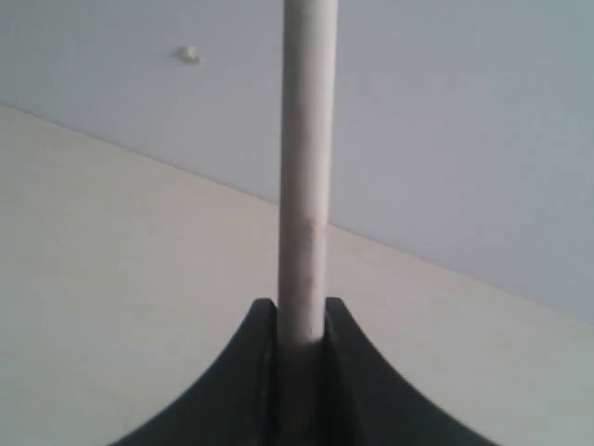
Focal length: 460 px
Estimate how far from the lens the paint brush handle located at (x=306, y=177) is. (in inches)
Looks like 3.4 inches.

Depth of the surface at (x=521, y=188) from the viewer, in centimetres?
I'd say 46.9 centimetres.

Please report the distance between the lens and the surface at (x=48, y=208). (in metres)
Somewhere near 0.393 metres.

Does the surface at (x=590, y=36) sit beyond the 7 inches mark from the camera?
yes

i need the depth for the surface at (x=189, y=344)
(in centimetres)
33.3 centimetres, roughly.

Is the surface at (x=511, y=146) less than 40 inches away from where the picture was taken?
yes

